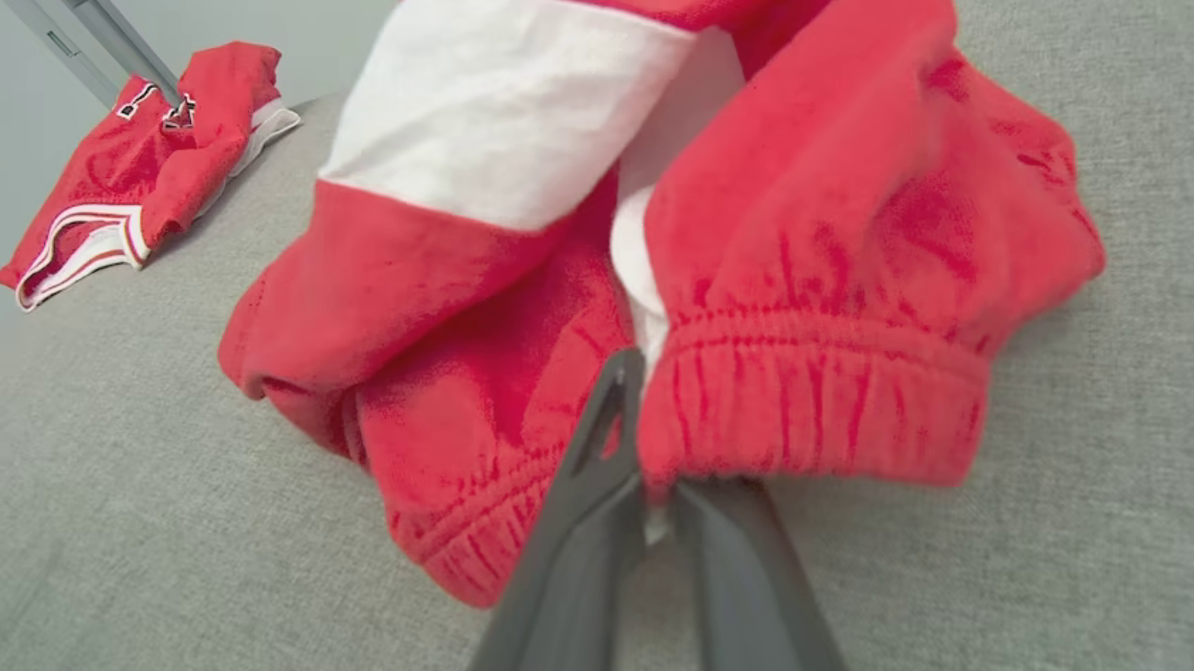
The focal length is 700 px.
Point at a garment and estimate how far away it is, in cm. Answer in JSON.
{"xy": [176, 159], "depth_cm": 41.9}
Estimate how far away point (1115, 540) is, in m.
0.116
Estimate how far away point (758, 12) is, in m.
0.125
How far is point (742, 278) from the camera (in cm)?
8.4
